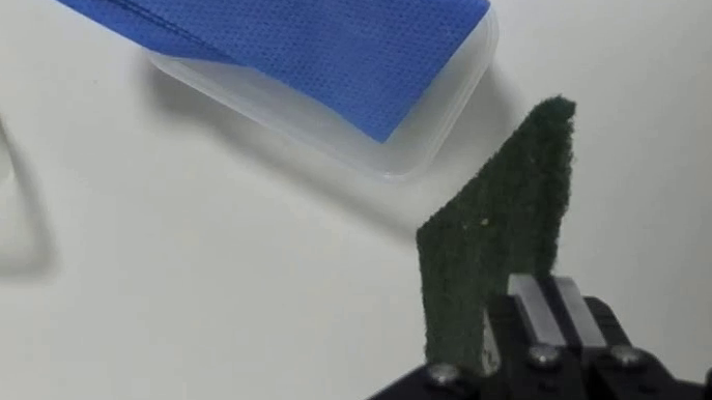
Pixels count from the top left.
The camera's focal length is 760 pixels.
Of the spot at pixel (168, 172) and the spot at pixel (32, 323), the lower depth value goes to the spot at pixel (168, 172).
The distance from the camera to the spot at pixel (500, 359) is 0.133 meters.
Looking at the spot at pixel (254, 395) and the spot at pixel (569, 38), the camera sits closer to the spot at pixel (569, 38).
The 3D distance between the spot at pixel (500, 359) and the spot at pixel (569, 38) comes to 0.312 meters.
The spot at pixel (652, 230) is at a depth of 0.445 meters.
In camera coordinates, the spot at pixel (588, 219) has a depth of 0.451 meters.
